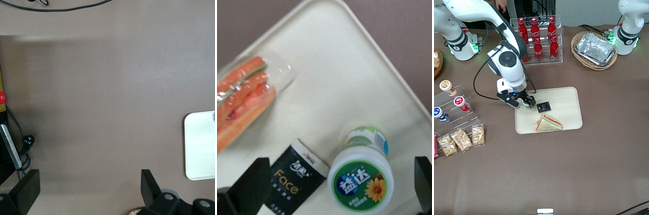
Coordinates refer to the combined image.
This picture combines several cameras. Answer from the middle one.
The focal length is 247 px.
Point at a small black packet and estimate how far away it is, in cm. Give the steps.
Pixel: (295, 180)
Opposite edges: (267, 206), (314, 155)
Size in pixels = √((314 - 267)² + (206 - 155)²) = 69 px
Real size ≈ 7.4 cm
Distance = focal length × real size / size in pixels = 247 × 7.4 / 69 = 26.5 cm
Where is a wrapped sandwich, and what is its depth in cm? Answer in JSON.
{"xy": [225, 106], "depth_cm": 21.8}
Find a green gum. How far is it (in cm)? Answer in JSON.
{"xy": [360, 180], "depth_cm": 18.9}
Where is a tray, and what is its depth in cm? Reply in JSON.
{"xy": [345, 62], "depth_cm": 27.3}
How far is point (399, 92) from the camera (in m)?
0.270
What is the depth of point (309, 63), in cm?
27.7
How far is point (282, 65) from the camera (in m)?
0.279
